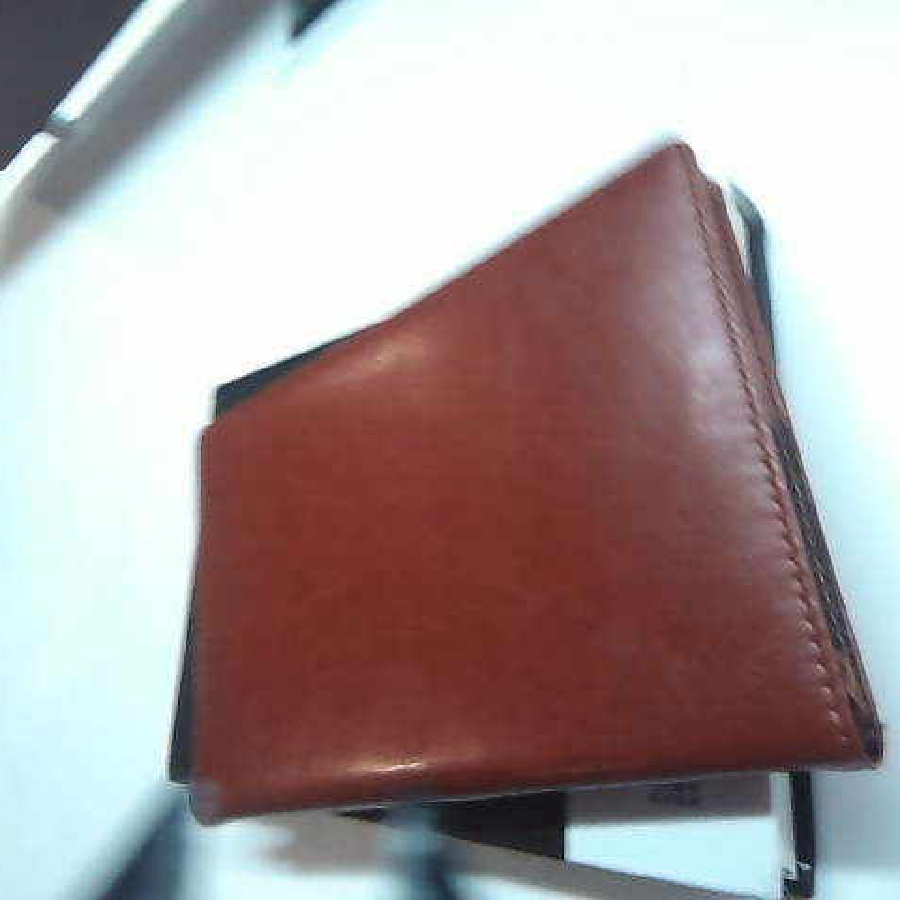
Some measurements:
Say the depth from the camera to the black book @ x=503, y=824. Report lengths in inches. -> 9.1
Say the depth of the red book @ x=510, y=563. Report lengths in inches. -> 8.7
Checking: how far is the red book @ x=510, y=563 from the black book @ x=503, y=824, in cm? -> 7.2
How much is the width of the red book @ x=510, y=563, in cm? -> 14.5
